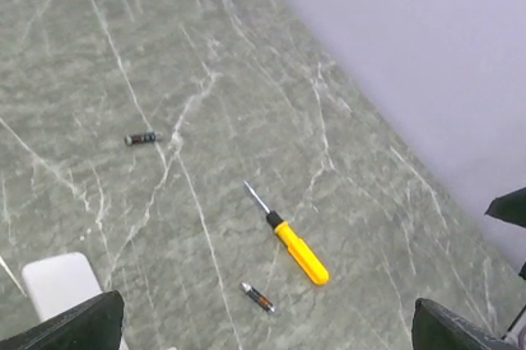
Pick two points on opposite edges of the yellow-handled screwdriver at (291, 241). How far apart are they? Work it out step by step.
Actual span ~ 15.4 cm
Edge pixels: (243, 181), (325, 283)
Span in the image = sqrt((325 - 243)**2 + (283 - 181)**2) = 131 px
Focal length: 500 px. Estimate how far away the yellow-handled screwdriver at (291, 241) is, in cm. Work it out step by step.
Distance from the camera = focal length * actual span / span in the image = 500 * 15.4 / 131 = 58.8 cm
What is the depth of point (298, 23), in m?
0.830
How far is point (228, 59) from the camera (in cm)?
69.2
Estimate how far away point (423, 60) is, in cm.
76.1
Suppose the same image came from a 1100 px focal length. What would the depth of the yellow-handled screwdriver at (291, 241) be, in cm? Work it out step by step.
Distance from the camera = focal length * actual span / span in the image = 1100 * 15.4 / 131 = 129.3 cm
